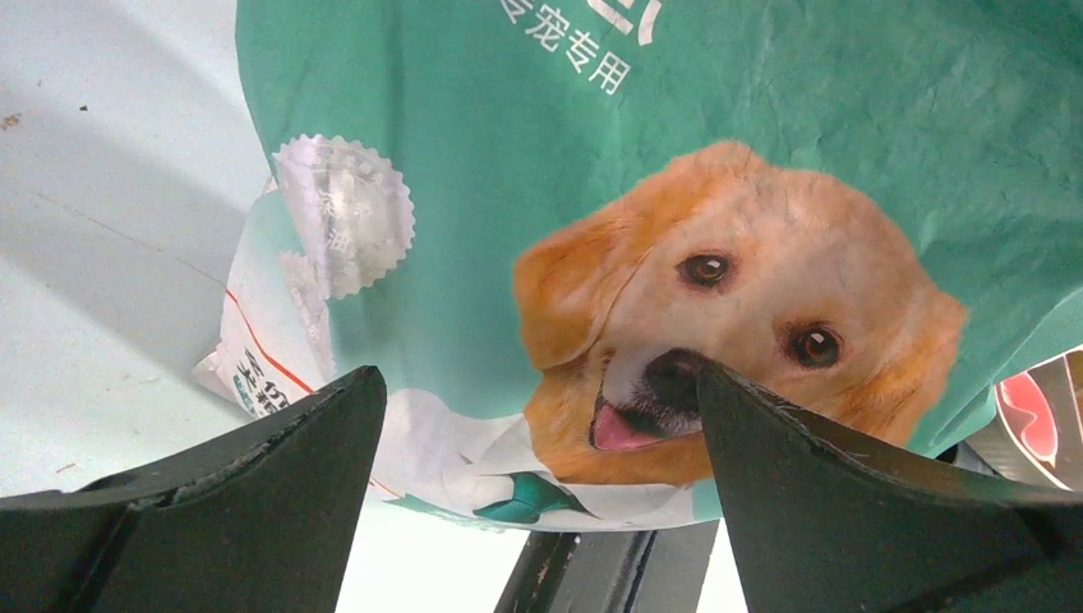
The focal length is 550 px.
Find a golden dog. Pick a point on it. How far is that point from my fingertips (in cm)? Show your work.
Where the fingertips would meet: at (539, 377), depth ≈ 14.9 cm
Golden dog: at (746, 268), depth ≈ 12.7 cm
Forward = object depth − fingertip depth = 12.7 − 14.9 = -2.2 cm
Right of the fingertips ≈ 4.8 cm
Down from the fingertips ≈ -2.8 cm
Total distance = √(forward² + right² + down²) = √((-2.2)² + 4.8² + (-2.8)²) = 6.0 cm
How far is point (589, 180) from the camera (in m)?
0.119
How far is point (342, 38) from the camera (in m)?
0.111
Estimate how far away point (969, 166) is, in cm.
11.3
